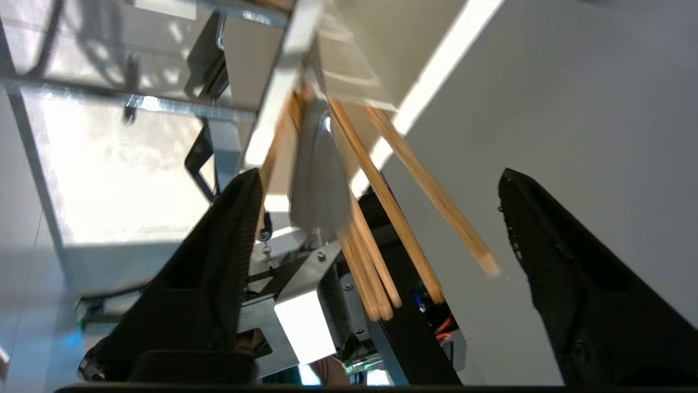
### Can you tell how far pixel (205, 150) is from the camera?
About 24.7 in

### What distance separates pixel (339, 269) from the camera?
About 16.3 in

### Depth to pixel (331, 292), please.
About 16.4 in

### Tell me if pixel (280, 309) is nearer to the camera than 10 in.
Nope

